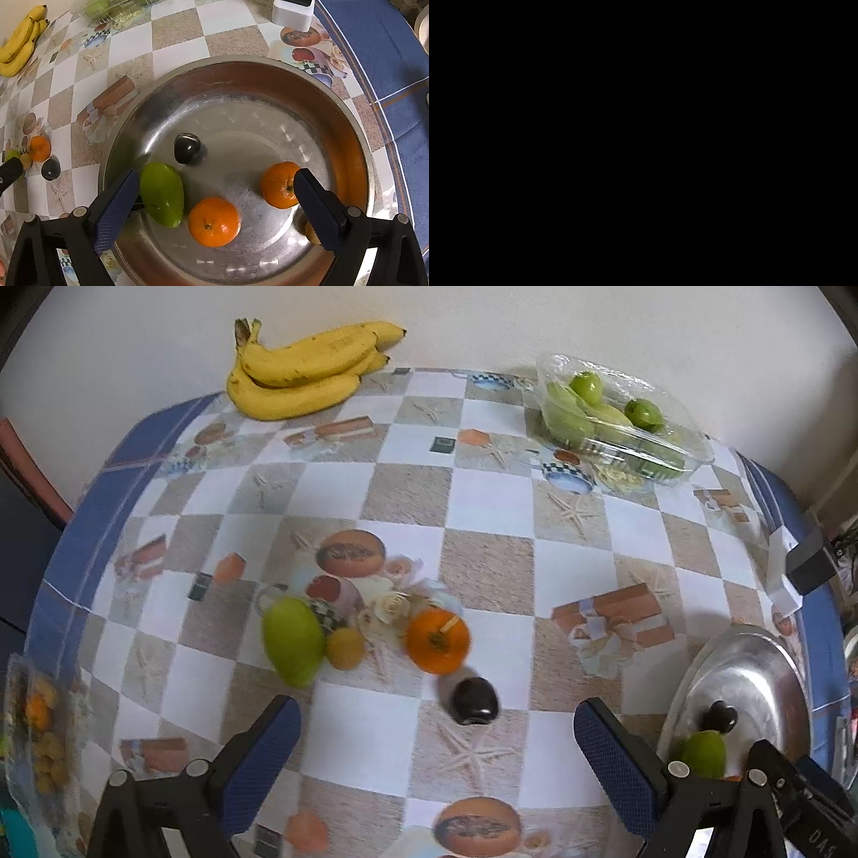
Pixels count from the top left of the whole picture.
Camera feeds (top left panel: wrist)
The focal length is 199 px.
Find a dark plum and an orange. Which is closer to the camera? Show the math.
Dark plum: pixel (186, 146), depth: about 16.0 cm
Orange: pixel (279, 183), depth: about 13.3 cm
Compare the depths: 13.3 < 16.0
Closer to the camera: orange
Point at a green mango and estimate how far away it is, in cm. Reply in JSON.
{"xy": [164, 195], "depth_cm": 14.0}
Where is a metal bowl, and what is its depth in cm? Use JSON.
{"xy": [350, 125], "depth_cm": 13.5}
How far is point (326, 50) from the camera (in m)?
0.196
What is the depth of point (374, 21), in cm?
20.2
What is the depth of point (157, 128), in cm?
18.3
